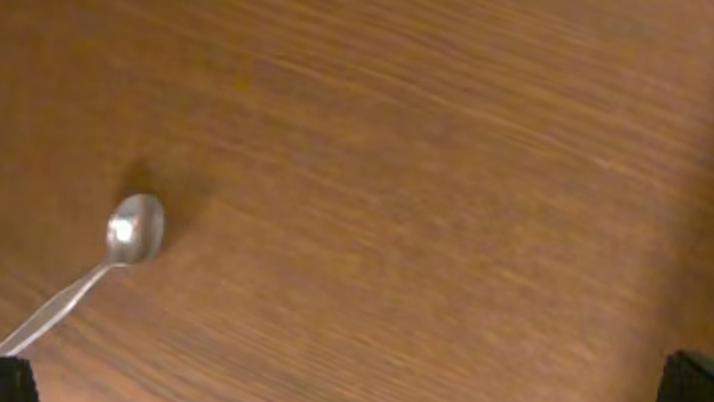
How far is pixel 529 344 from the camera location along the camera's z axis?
278 mm

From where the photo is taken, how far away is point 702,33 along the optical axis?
0.283m

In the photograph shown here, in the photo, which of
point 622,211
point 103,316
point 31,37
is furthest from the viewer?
point 31,37

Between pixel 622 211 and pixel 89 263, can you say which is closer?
pixel 622 211

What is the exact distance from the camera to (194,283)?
297 mm

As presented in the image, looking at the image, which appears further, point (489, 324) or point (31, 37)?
point (31, 37)

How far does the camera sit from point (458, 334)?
28.1cm

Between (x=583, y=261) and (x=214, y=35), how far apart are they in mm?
197

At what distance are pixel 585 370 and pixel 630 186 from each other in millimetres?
79

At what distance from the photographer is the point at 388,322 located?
0.286 meters

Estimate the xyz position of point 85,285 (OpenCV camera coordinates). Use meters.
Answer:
(-0.125, 0.039, 0.303)

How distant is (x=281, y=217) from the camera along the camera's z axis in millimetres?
296

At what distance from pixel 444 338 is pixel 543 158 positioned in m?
0.088

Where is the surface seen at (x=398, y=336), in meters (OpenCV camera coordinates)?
(0.018, 0.057, 0.284)

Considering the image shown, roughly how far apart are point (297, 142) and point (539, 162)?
0.355ft

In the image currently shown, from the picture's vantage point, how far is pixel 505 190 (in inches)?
11.26

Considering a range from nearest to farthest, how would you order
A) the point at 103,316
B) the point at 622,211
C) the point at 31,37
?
the point at 622,211
the point at 103,316
the point at 31,37

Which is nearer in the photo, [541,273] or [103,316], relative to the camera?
[541,273]

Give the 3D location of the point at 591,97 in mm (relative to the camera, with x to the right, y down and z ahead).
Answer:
(103, -45, 286)

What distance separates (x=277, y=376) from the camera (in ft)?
0.946

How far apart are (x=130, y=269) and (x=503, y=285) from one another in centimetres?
16.7

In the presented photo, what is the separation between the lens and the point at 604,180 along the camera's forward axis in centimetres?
28.1

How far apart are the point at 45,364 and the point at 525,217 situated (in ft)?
0.740
